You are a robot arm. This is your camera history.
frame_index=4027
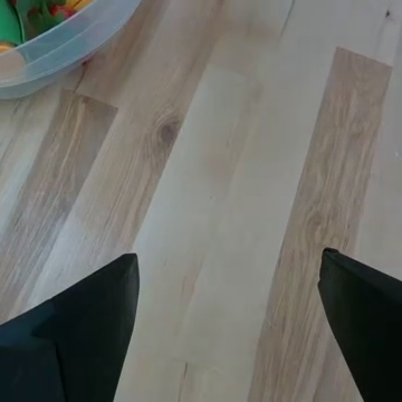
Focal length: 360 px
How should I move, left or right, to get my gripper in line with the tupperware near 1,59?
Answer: Left
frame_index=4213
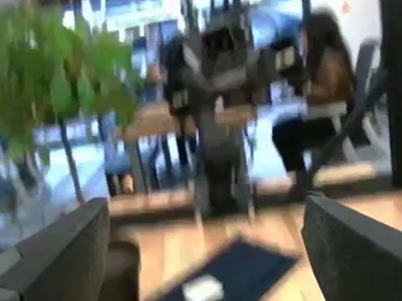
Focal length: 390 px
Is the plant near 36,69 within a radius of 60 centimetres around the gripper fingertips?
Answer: Yes
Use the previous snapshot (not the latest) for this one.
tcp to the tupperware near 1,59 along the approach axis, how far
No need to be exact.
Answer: 11 centimetres
